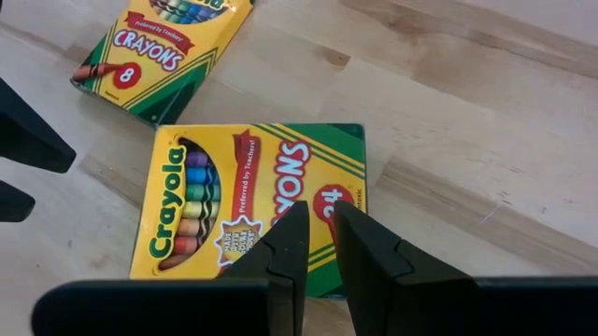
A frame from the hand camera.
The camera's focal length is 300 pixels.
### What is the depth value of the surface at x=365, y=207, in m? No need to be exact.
about 0.12 metres

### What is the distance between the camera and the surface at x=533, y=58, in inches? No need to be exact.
about 6 inches

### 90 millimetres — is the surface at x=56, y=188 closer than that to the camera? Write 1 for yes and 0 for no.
0

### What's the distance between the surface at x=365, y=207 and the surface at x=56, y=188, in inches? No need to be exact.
about 7 inches

